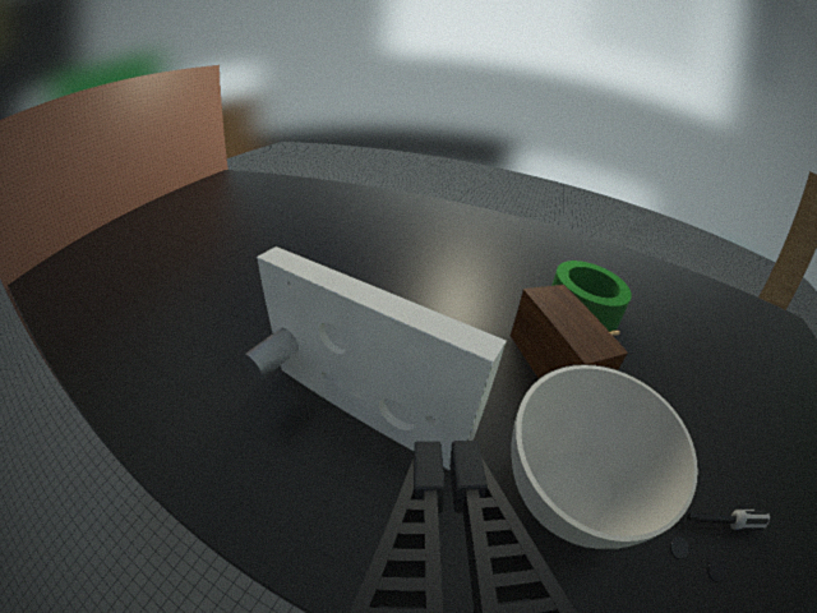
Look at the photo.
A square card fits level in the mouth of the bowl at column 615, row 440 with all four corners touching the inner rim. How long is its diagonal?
~5.5 inches
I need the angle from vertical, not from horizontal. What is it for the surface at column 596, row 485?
~90°
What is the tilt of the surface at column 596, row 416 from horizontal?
~59°
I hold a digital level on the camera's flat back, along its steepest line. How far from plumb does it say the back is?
~36°
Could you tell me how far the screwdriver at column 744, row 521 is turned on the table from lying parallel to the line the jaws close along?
~19°
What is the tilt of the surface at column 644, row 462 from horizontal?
~58°
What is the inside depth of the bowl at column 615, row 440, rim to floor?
~2.8 inches
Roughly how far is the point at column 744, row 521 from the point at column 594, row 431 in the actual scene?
~7.5 inches
